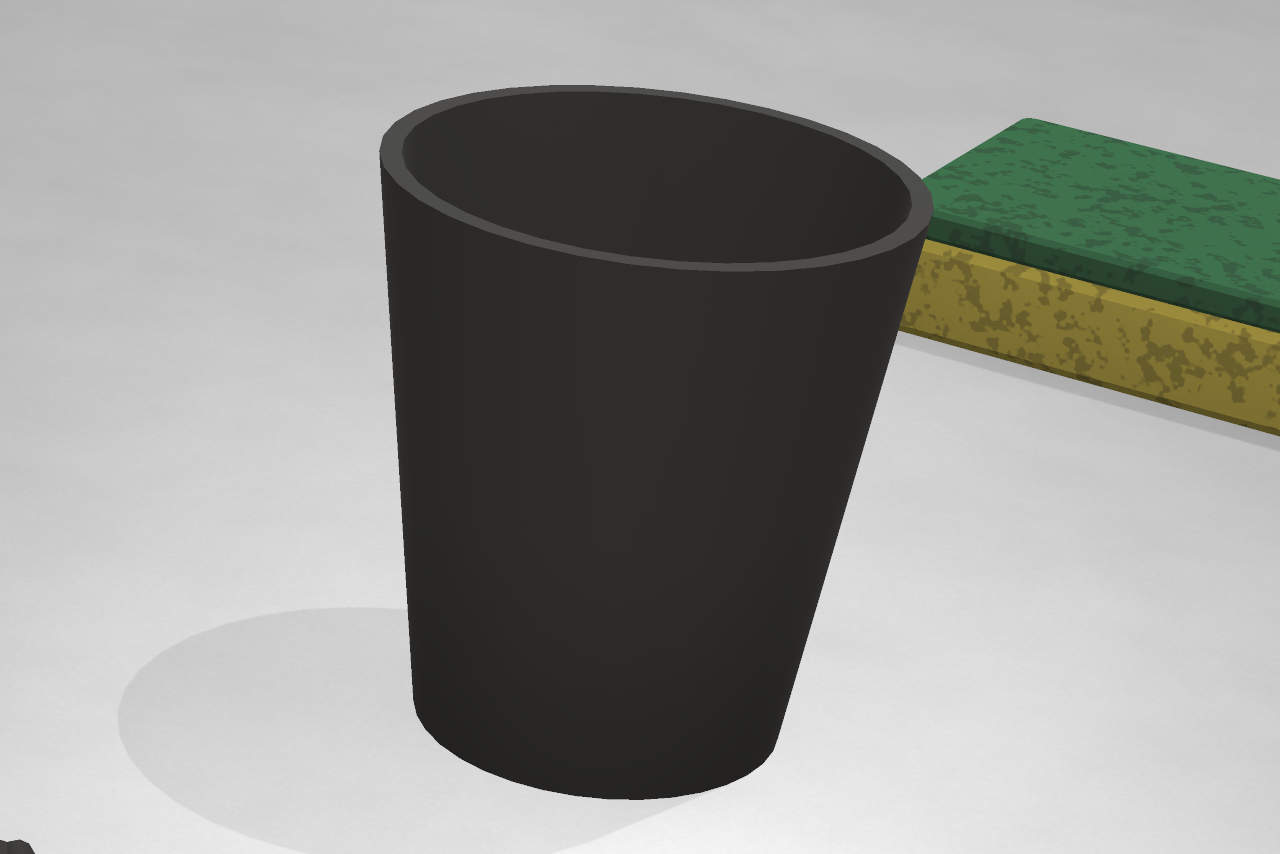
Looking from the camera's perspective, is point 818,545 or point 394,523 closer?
point 818,545

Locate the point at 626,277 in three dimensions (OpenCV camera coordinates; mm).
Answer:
(-2, -19, 473)

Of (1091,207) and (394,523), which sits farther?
(1091,207)

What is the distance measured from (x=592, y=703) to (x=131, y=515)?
0.360ft

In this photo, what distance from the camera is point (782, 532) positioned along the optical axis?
0.501 m

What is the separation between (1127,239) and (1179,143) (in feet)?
0.494

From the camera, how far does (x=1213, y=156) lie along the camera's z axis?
0.819m

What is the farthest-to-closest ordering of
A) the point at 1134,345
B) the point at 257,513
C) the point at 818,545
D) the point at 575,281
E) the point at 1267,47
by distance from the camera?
the point at 1267,47, the point at 1134,345, the point at 257,513, the point at 818,545, the point at 575,281

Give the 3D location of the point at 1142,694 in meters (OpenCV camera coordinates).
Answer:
(0.076, 0.041, 0.563)

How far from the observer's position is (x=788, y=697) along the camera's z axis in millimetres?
528

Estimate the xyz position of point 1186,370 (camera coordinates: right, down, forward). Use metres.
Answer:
(0.099, -0.010, 0.670)

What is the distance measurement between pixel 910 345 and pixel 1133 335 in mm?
43

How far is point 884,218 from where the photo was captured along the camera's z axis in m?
0.519

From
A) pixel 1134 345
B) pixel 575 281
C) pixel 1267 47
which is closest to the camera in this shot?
pixel 575 281

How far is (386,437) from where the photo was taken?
0.624 metres

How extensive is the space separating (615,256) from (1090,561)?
16.0cm

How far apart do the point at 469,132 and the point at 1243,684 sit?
14.8cm

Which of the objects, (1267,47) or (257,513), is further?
(1267,47)

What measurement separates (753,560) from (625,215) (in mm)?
68

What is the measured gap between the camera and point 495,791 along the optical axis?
1.682 ft

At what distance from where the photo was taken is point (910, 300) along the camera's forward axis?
69.1 cm

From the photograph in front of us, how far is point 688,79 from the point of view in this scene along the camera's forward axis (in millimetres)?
831

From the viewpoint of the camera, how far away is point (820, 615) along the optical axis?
0.577m
